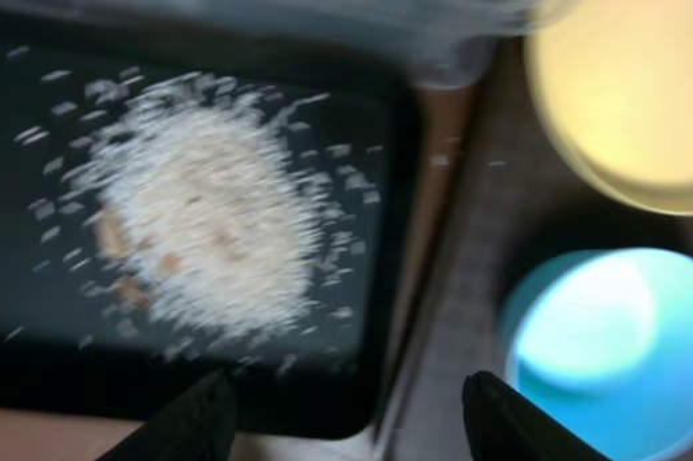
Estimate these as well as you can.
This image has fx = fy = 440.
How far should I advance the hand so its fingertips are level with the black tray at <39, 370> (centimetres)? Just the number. 11.8
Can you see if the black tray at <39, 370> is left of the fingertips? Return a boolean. true
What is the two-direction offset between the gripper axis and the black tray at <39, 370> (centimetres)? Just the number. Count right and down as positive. -17.5, 10.3
